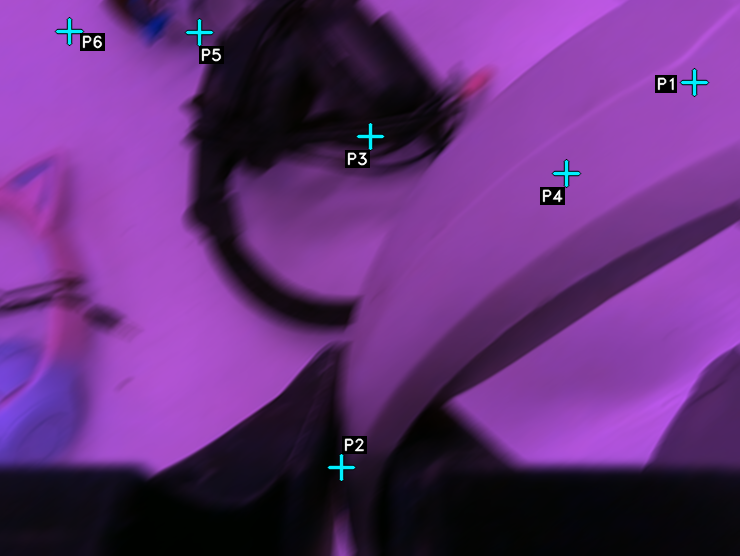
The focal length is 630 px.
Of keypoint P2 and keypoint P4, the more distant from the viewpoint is keypoint P2.
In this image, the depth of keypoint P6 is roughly 43.4 cm.
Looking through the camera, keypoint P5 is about 37.7 cm away.
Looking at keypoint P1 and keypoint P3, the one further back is keypoint P3.
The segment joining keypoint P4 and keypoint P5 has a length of 35.3 cm.
